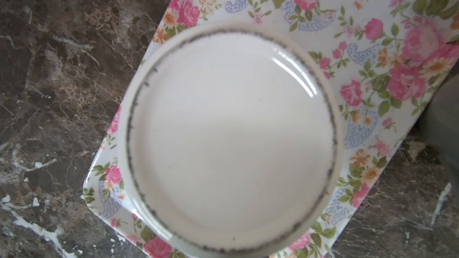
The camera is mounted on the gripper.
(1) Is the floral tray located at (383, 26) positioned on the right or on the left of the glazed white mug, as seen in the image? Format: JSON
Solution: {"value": "right"}
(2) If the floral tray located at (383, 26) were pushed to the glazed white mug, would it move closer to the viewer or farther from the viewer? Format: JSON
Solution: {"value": "closer"}
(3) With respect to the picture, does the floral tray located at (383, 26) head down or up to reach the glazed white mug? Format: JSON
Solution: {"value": "down"}
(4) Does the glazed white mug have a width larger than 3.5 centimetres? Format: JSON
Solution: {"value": true}
